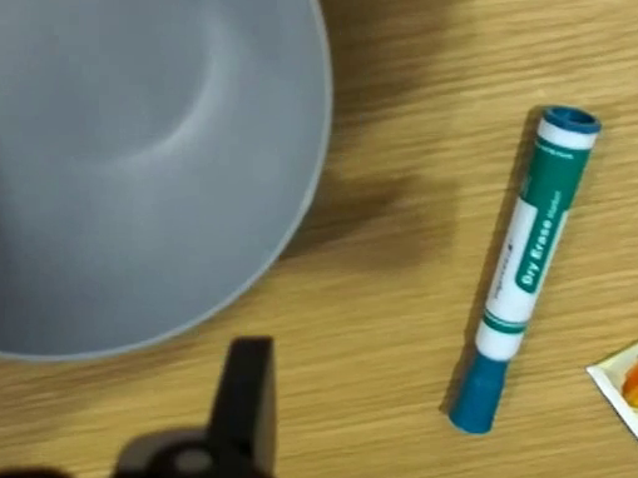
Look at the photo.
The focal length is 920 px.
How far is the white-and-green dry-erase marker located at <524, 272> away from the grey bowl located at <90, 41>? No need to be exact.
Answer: 17 centimetres
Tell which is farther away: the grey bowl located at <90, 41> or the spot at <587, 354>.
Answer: the spot at <587, 354>
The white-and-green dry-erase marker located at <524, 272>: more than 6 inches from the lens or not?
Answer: yes
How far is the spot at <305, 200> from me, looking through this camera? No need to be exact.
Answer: 25 centimetres
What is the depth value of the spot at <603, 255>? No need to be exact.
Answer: 34 centimetres
